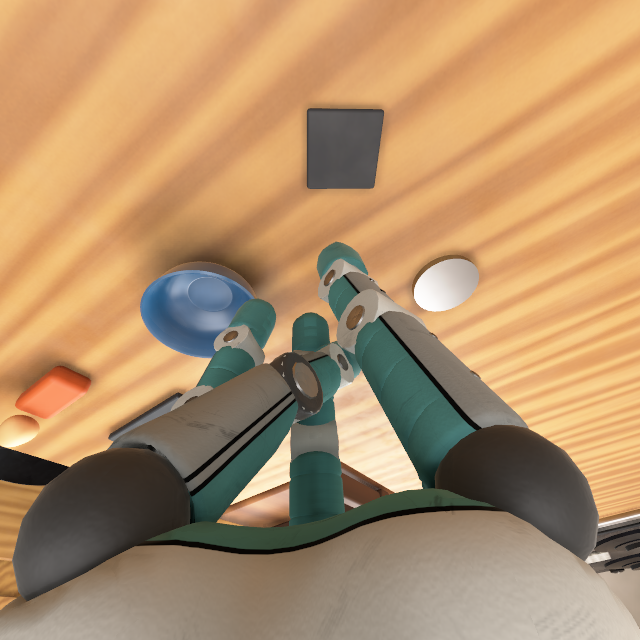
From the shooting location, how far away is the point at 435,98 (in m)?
0.243

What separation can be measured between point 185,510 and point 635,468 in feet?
3.715

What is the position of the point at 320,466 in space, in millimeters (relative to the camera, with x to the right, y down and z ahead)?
(0, 51, 115)

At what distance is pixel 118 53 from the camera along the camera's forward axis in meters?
0.212

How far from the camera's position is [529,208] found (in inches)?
12.16

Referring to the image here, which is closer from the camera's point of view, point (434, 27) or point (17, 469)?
point (434, 27)

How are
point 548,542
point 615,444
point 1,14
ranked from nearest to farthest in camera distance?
point 548,542, point 1,14, point 615,444

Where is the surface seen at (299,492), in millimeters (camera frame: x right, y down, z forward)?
(-7, 59, 111)

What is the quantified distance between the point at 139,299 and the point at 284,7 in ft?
0.908

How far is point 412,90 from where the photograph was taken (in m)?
0.238

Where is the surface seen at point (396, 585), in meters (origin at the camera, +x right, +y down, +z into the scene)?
(0.007, 0.023, 0.028)

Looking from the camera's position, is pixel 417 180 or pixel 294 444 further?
pixel 417 180

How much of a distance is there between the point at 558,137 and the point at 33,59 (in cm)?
38.5

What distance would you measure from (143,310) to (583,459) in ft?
3.015

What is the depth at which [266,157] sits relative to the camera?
26.0cm

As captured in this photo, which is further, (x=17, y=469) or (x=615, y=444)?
(x=17, y=469)

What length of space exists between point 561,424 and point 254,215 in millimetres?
663

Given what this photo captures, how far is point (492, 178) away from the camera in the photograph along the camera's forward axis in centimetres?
28.7

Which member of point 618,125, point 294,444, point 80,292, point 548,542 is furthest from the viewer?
point 80,292

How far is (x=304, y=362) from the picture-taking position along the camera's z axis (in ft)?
0.301

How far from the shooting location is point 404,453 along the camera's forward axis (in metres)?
0.633

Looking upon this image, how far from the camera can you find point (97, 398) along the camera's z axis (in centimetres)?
44.3

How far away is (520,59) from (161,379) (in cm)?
48.0
